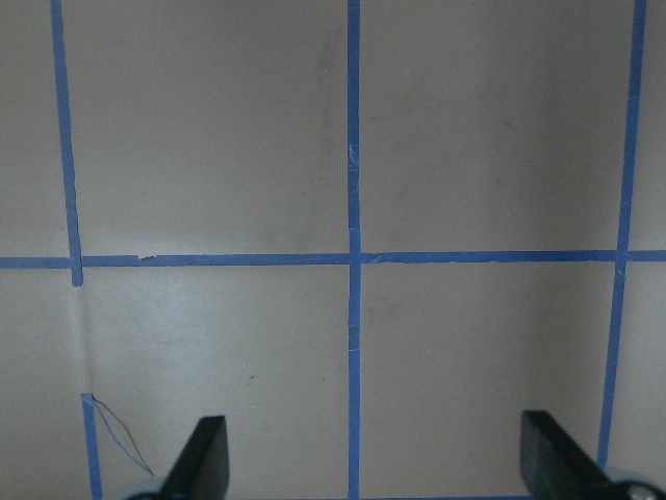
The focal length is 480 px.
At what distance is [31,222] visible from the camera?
1.378 ft

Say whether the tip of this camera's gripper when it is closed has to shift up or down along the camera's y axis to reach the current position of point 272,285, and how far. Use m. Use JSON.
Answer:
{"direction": "up", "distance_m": 0.026}

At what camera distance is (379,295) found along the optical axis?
0.434 m

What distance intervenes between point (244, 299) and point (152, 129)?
165mm

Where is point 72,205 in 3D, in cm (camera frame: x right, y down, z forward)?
(-22.7, -3.8, 41.8)

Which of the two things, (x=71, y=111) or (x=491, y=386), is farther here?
(x=491, y=386)

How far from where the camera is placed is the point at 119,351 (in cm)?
44.0

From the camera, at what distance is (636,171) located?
418 mm

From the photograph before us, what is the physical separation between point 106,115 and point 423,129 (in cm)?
26.7

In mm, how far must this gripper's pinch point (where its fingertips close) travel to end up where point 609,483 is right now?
71

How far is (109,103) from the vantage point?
1.328 feet

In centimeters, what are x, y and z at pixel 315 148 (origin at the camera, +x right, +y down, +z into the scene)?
(-1.7, -8.7, 41.3)

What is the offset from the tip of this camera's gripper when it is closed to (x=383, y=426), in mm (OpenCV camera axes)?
(33, 108, 294)

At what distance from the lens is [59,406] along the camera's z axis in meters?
0.448

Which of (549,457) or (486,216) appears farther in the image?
(486,216)

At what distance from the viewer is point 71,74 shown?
15.78 inches

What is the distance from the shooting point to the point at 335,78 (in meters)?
0.404

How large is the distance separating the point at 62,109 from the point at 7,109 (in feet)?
0.154

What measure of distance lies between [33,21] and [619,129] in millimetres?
498

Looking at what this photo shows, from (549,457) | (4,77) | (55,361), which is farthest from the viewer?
(55,361)

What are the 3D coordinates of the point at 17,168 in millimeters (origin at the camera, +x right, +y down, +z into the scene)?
(-272, -70, 413)

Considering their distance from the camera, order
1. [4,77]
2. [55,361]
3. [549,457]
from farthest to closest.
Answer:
[55,361], [4,77], [549,457]

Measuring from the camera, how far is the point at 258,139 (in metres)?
0.411

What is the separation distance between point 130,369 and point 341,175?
10.26 inches

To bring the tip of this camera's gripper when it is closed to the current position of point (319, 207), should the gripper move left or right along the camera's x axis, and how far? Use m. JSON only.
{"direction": "left", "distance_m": 0.025}

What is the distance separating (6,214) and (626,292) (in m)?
0.553
